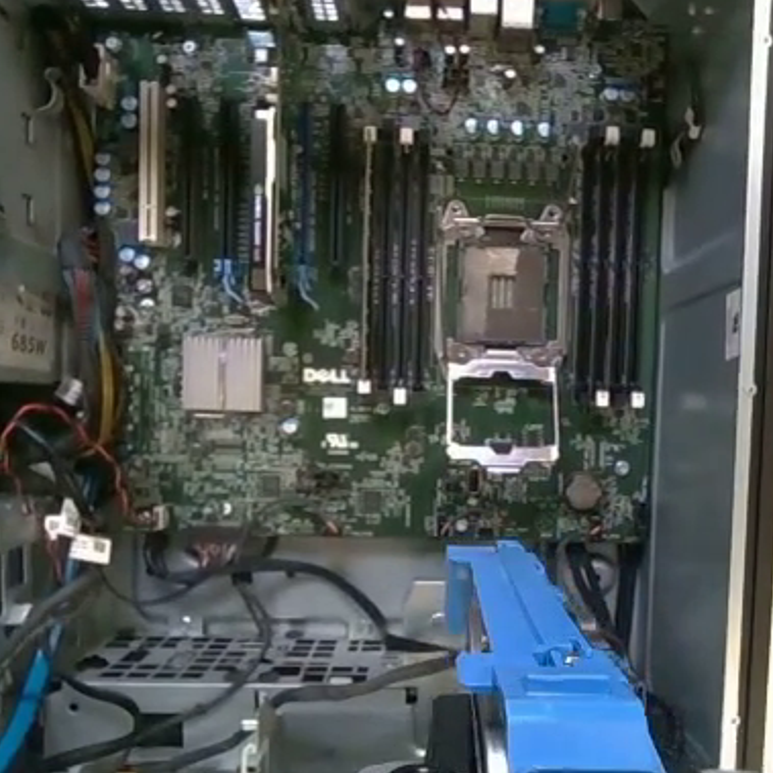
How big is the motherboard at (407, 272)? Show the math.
Actual size ≈ 30.7 cm
Edge pixels: (119, 266), (657, 278)
Size in pixels = √((657 - 119)² + (278 - 266)²) = 538 px
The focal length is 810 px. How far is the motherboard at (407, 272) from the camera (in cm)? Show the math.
Distance = focal length × actual size / size in pixels = 810 × 30.7 / 538 = 46.2 cm
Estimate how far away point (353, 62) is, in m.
0.456
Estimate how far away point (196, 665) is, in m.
0.426
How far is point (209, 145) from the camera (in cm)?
45.3
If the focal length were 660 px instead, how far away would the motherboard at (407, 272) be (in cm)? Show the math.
Distance = focal length × actual size / size in pixels = 660 × 30.7 / 538 = 37.7 cm
